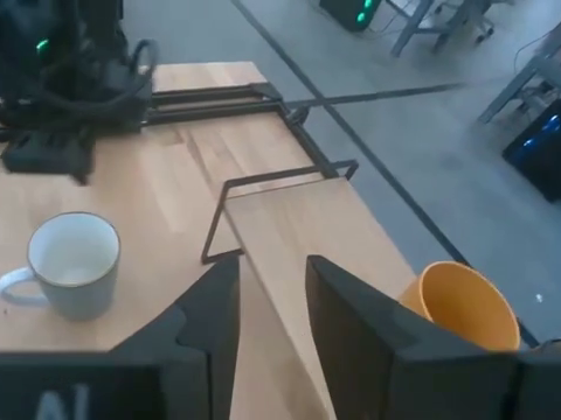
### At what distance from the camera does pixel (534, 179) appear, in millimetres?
2726 millimetres

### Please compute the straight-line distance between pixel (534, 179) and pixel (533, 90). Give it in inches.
30 inches

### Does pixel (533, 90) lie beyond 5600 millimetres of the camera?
Nope

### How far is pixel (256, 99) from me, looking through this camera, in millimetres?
840 millimetres

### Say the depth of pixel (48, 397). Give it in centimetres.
3 centimetres

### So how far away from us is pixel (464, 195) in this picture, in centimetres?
242 centimetres

